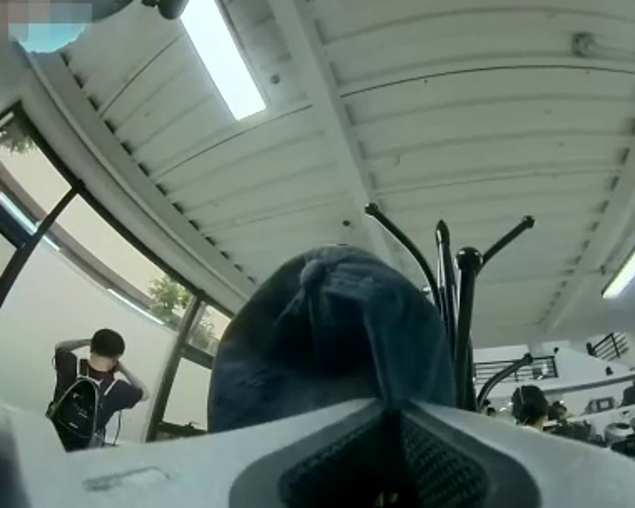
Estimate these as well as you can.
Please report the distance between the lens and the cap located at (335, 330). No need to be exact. 0.1 m
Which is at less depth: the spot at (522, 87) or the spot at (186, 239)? the spot at (522, 87)
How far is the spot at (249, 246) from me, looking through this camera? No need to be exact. 2.7 m
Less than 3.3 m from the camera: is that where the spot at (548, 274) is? yes
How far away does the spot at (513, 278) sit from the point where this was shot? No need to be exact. 2.0 m
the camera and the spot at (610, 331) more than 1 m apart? yes
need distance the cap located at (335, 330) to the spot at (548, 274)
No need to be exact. 2.8 m
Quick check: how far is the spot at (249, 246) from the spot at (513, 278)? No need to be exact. 2.7 m
